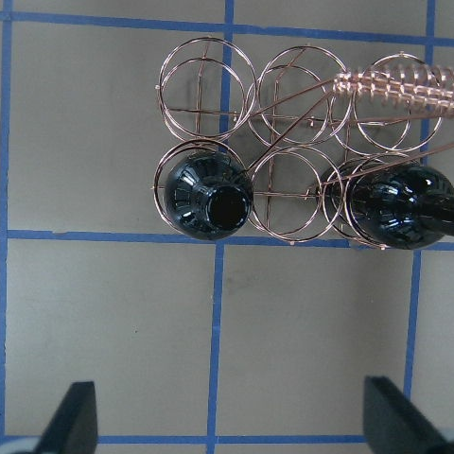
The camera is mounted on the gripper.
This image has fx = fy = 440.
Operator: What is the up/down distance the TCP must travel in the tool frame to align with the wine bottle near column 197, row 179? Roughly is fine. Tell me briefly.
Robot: Go 8 centimetres up.
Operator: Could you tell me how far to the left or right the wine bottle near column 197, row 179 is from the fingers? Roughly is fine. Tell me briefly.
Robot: I'd say 1 centimetre to the left.
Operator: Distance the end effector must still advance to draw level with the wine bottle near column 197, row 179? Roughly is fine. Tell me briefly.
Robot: About 17 centimetres.
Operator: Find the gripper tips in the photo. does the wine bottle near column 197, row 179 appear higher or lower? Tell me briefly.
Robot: In the photo, the wine bottle near column 197, row 179 appears higher than the gripper tips.
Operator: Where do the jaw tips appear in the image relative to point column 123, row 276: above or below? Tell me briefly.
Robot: The jaw tips appear below point column 123, row 276 in the image.
